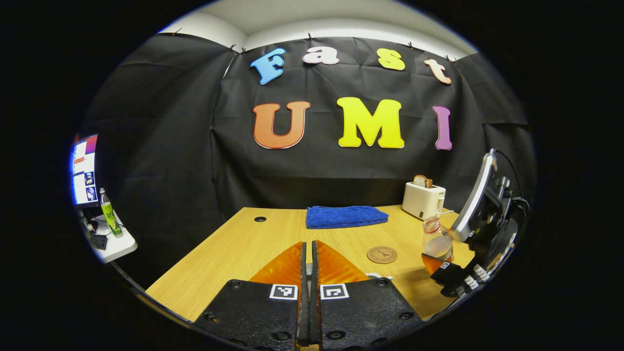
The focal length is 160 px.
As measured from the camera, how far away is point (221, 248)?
37.7 cm

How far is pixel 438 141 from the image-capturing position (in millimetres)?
620

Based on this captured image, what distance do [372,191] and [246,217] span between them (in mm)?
614

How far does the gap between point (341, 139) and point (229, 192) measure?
685 millimetres

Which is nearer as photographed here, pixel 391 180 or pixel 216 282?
pixel 216 282

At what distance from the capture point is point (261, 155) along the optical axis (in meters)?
0.759

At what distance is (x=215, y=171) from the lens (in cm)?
76.8

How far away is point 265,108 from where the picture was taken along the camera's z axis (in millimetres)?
757

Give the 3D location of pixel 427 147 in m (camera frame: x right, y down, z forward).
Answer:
(0.627, -0.190, 0.648)

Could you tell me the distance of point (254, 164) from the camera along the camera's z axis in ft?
2.490

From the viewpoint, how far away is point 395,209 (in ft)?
2.278

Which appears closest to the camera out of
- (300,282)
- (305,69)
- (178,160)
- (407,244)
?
(300,282)

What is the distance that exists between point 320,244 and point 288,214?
60.0 centimetres

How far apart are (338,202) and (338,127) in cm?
42.5

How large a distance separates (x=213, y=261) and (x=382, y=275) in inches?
17.28

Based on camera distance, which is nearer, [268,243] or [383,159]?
[268,243]

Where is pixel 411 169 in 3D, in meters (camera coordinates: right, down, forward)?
(0.522, -0.058, 0.684)

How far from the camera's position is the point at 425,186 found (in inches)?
22.24

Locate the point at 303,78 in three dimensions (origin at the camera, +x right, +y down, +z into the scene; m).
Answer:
(-0.036, -0.666, 0.728)

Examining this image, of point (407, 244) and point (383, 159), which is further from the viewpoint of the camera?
point (383, 159)

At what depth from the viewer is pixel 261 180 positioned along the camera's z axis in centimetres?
77.4

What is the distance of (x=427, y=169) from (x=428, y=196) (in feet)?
0.894

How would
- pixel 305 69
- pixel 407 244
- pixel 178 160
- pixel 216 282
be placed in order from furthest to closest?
pixel 305 69 > pixel 178 160 > pixel 407 244 > pixel 216 282
